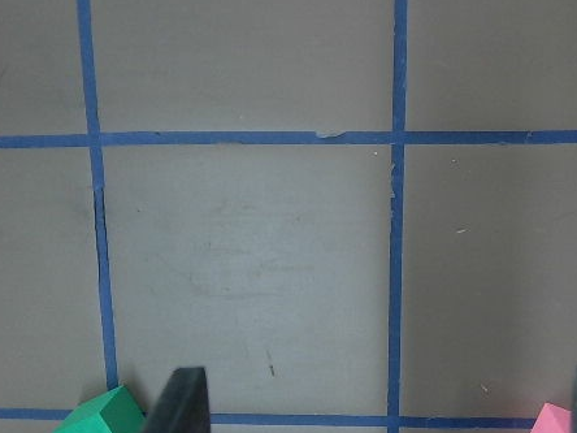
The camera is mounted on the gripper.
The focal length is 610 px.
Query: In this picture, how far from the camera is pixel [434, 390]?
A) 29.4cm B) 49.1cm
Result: B)
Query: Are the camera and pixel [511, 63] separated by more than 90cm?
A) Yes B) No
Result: B)
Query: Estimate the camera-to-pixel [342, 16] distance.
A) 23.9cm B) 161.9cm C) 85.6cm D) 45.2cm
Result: D)
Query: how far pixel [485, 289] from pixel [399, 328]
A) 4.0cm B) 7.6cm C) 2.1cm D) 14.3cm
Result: B)
